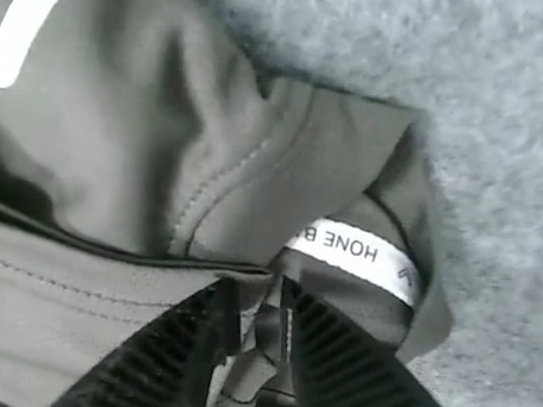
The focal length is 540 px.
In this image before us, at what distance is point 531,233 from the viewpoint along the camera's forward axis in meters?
0.14

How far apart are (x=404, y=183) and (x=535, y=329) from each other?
0.219 feet

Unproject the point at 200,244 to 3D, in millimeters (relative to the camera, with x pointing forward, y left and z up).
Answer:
(135, 18, -10)

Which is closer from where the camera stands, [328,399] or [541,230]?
[328,399]

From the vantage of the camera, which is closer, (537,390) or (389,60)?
(389,60)

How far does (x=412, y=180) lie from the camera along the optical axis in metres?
0.13

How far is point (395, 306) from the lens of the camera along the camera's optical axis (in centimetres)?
14.4

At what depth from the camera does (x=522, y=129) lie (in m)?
0.12

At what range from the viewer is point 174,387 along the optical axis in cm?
9.7

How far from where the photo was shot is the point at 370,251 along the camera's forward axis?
0.461 ft

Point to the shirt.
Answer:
(114,161)

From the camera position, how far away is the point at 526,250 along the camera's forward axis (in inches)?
5.62

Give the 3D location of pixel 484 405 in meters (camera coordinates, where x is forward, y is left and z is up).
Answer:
(0.185, -0.073, -0.070)

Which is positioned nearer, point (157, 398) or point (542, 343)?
point (157, 398)

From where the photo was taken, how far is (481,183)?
13.3 centimetres

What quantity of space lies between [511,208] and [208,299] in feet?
0.26

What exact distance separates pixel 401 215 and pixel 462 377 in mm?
73

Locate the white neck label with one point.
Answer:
[357, 250]

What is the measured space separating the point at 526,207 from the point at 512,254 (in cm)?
1.5
